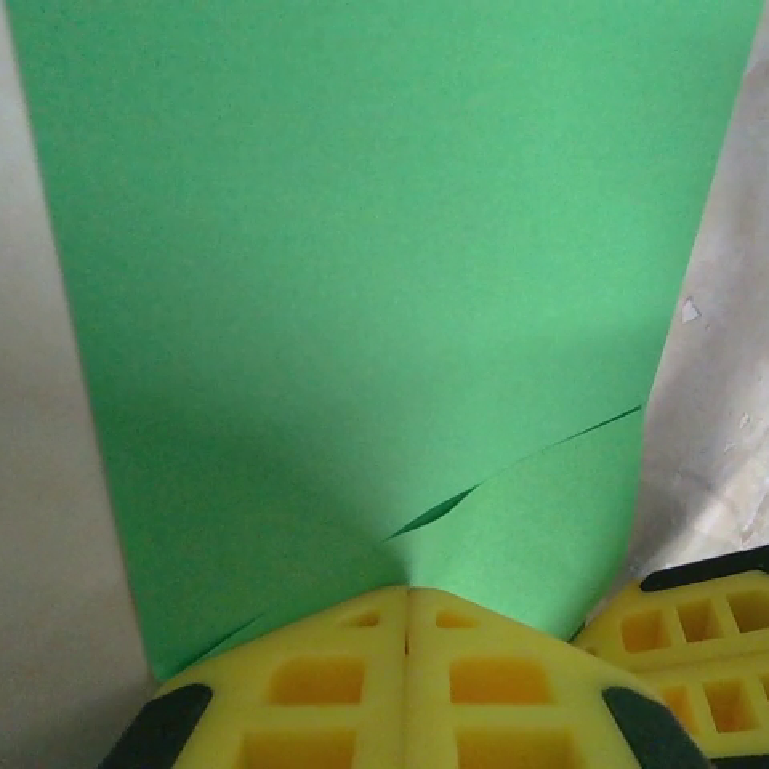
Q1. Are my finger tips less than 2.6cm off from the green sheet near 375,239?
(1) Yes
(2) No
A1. 2

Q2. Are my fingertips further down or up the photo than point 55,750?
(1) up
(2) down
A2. 1

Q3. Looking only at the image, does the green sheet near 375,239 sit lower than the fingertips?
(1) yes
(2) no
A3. 2

